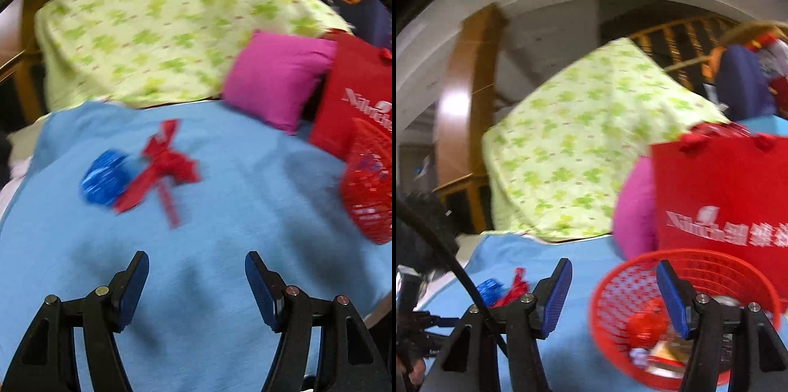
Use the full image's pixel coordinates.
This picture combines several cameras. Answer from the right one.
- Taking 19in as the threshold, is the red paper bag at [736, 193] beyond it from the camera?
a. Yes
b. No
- b.
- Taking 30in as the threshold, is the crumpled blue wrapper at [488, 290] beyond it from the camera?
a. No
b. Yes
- a.
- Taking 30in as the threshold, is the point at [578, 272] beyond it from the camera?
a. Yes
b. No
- b.
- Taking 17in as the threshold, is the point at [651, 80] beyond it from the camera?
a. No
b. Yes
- b.
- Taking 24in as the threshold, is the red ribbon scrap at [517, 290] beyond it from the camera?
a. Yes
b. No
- b.
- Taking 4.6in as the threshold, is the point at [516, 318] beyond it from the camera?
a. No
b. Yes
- a.
